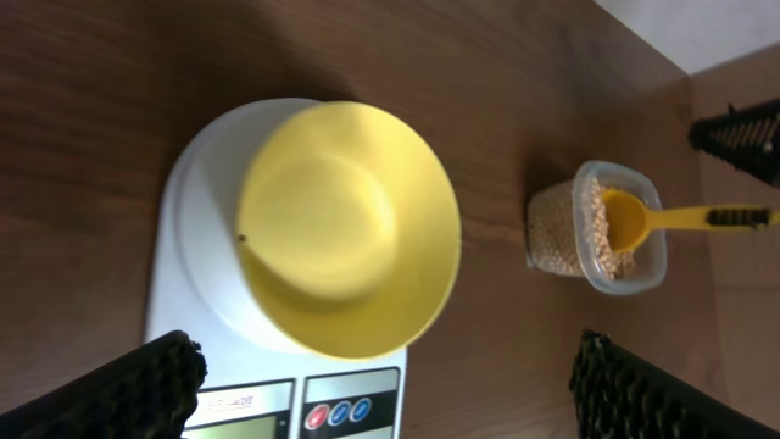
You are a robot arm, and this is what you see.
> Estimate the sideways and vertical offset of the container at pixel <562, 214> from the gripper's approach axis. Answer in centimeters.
15.5 centimeters to the right, then 8.1 centimeters down.
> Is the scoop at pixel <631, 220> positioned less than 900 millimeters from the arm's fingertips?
Yes.
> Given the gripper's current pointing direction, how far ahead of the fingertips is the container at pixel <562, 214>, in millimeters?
256 millimeters.
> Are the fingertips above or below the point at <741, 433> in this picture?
Above.
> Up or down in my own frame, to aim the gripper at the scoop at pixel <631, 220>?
Down.
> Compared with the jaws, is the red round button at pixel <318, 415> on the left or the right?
Left.
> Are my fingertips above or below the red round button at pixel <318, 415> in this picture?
Above.
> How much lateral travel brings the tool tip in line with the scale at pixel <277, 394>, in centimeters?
6.2 centimeters to the left.
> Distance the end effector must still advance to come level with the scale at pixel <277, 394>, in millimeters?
80 millimeters.
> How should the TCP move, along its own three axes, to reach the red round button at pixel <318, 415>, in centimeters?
4.2 centimeters to the left, then 13.0 centimeters down, then 8.5 centimeters forward.
